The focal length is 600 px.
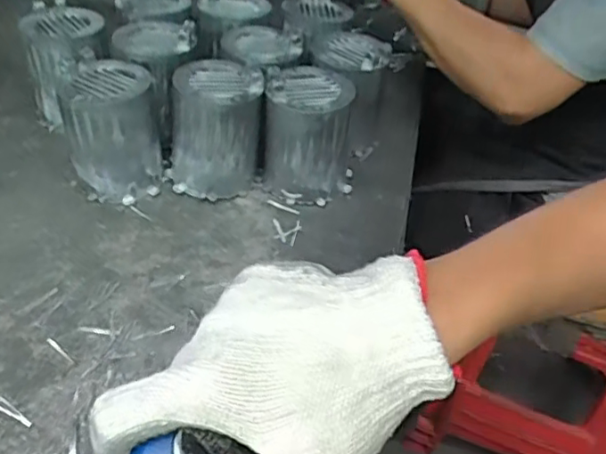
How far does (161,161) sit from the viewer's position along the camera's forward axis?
0.644m

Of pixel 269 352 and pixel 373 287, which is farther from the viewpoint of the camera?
pixel 373 287

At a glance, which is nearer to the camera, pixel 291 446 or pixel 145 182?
pixel 291 446

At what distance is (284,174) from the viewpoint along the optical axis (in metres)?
0.624

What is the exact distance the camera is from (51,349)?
1.555 ft

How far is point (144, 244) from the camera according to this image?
57.0 centimetres

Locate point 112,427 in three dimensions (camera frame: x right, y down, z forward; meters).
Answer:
(-0.078, 0.082, 0.246)

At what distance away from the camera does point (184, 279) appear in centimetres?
54.4

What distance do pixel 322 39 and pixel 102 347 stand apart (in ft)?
1.357

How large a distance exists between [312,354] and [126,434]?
0.273 feet

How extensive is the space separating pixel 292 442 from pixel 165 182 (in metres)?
0.442

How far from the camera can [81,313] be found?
50.5cm

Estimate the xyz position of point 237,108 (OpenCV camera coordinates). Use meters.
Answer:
(-0.061, -0.111, 0.561)

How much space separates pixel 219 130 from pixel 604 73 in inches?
16.42

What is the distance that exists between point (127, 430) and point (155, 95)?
1.513 feet

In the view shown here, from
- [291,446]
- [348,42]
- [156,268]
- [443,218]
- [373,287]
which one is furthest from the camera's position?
[443,218]

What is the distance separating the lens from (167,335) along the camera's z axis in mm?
489

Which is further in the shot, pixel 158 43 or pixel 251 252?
pixel 158 43

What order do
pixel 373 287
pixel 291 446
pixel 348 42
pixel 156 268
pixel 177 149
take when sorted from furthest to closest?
1. pixel 348 42
2. pixel 177 149
3. pixel 156 268
4. pixel 373 287
5. pixel 291 446

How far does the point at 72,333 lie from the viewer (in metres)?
0.490

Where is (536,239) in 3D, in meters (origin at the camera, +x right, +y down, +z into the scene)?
(0.115, 0.006, 0.297)

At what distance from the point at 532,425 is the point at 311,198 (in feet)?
2.403

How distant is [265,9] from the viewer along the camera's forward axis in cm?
71.9
